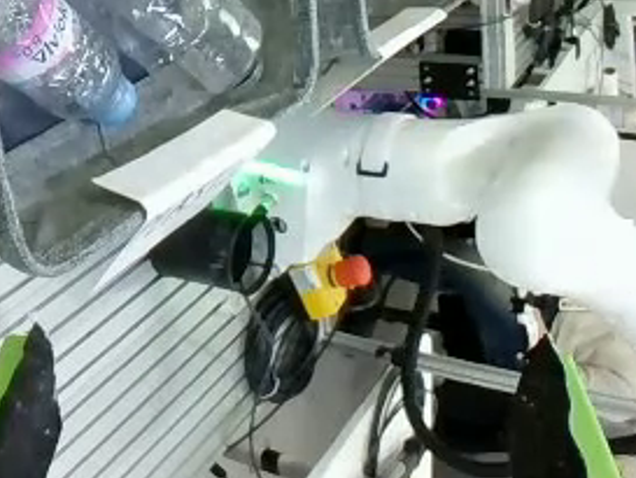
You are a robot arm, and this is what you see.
The point at column 583, row 8 vs the point at column 80, row 108: is the first one farther from the camera? Write 1 for yes and 0 for no. 1
Please tell me the depth of the point at column 276, row 64 as seen from the camera. 0.564 m
Not the pixel distance, the real one: how far is the point at column 276, row 64 from the point at column 583, row 8? 1.511 m
what is distance between the point at column 376, row 164 and the point at column 80, row 108 0.404 m
By what amount is the point at column 460, row 206 deeper than the point at column 45, row 399? 0.645 m
How far do you reckon the point at column 45, row 399 is from the point at column 460, row 206? 0.673 m
Report the depth value at the point at column 376, row 164. 0.816 m
